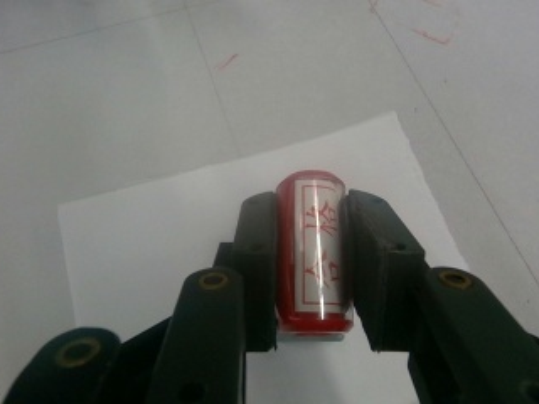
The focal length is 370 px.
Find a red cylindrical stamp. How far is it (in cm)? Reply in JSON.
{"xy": [312, 297], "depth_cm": 8.6}
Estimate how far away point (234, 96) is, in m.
0.17
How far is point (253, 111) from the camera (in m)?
0.16
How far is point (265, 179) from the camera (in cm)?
15.1
